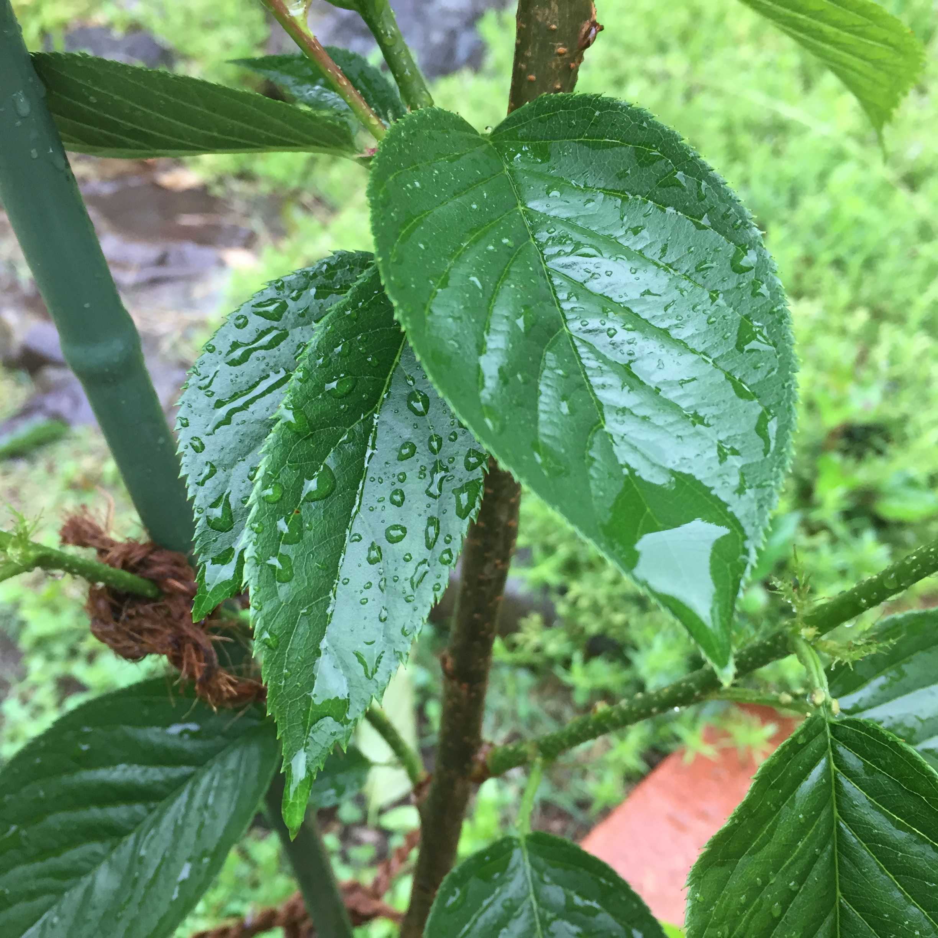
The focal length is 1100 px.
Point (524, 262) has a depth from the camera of 7.3 inches.
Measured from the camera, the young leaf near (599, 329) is 7.2 inches away.
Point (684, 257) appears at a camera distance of 7.4 inches.
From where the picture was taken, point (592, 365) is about 7.1 inches away.
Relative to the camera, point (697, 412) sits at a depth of 7.0 inches.
